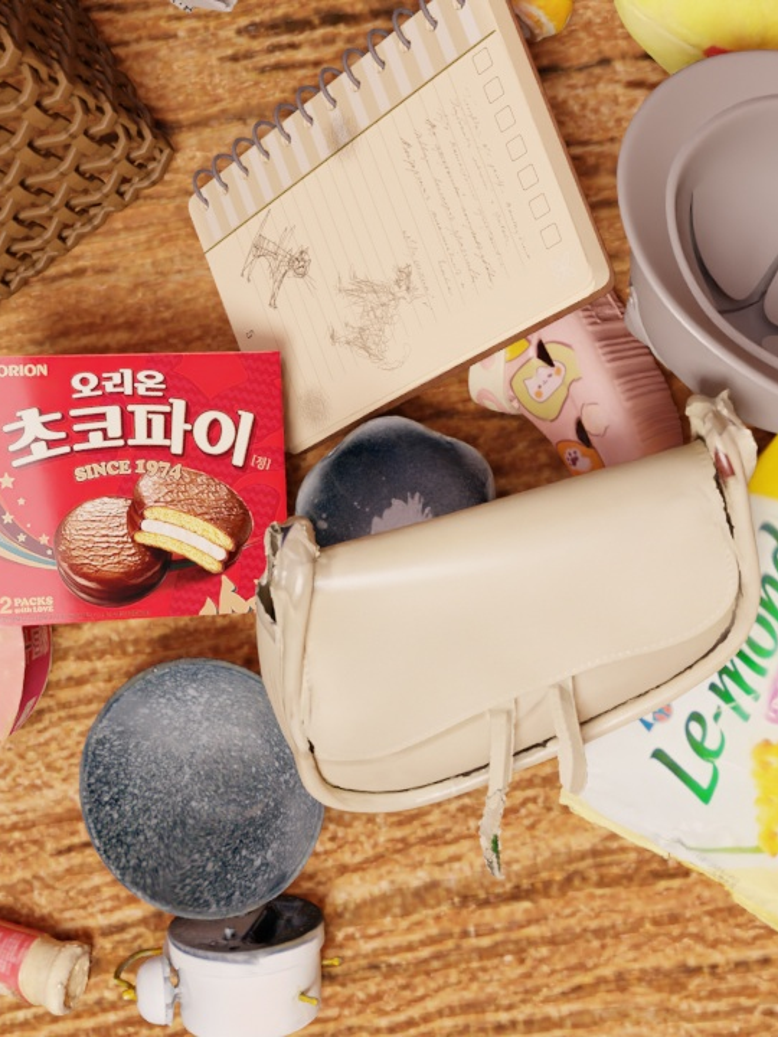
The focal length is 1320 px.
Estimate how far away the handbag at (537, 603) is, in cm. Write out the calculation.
Edge pixels: (273, 711), (759, 564)
Actual size ≈ 22.1 cm
Apparent size = √((759 − 273)² + (711 − 564)²) = 508 px
Distance = focal length × actual size / apparent size = 1320 × 22.1 / 508 = 57.4 cm
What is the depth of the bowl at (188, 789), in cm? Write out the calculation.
Edge pixels: (201, 658), (201, 920)
Actual size ≈ 14.2 cm
Apparent size = 920 − 658 = 262 px
Distance = focal length × actual size / apparent size = 1320 × 14.2 / 262 = 71.5 cm
